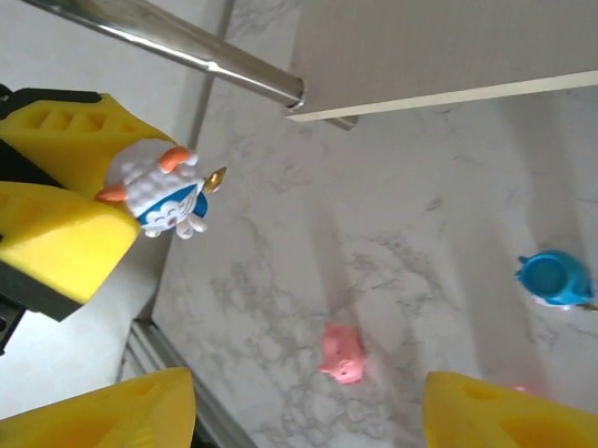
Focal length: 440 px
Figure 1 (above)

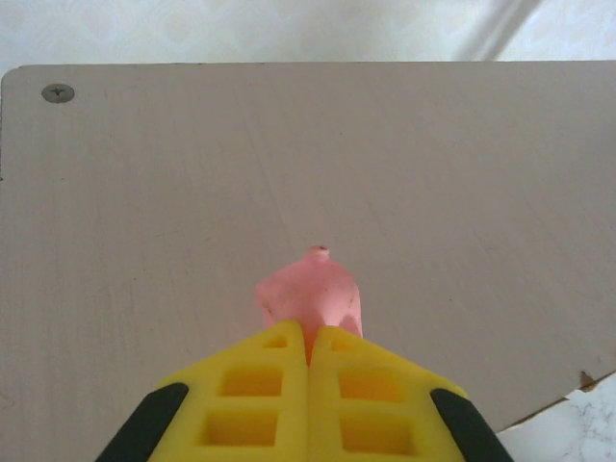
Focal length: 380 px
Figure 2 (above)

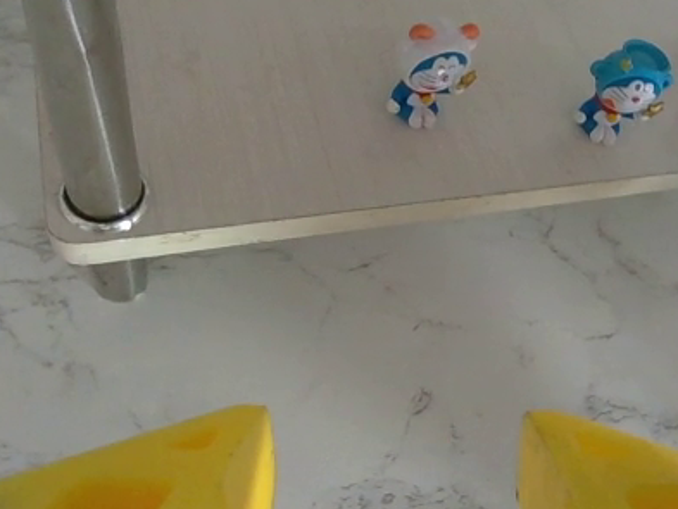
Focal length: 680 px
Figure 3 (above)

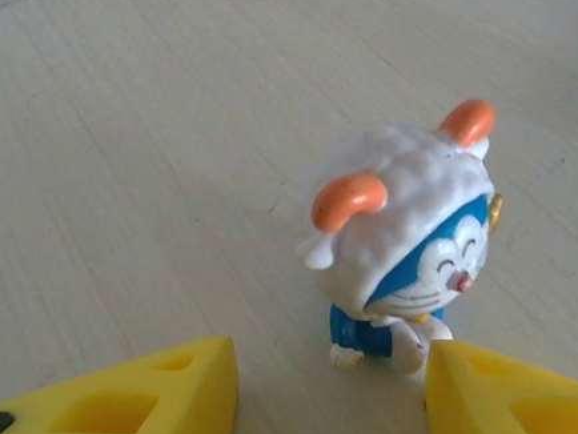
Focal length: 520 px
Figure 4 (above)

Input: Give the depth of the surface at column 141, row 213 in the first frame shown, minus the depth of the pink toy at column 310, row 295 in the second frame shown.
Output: 34 mm
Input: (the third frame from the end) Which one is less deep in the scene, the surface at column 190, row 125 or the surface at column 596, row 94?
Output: the surface at column 190, row 125
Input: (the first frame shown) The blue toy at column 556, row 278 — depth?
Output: about 208 mm
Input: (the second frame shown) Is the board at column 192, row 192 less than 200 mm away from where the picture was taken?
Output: yes
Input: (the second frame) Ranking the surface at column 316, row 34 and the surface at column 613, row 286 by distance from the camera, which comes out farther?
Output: the surface at column 316, row 34
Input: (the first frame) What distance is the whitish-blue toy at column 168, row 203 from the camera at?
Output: about 136 mm
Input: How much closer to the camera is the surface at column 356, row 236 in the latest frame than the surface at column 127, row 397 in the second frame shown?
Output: 41 mm
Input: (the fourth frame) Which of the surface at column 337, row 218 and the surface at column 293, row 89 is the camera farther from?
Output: the surface at column 293, row 89
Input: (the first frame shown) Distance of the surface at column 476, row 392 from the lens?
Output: about 79 mm
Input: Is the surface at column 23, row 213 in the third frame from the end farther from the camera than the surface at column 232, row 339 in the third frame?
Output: no
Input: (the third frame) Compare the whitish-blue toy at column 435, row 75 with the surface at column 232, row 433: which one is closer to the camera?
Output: the surface at column 232, row 433
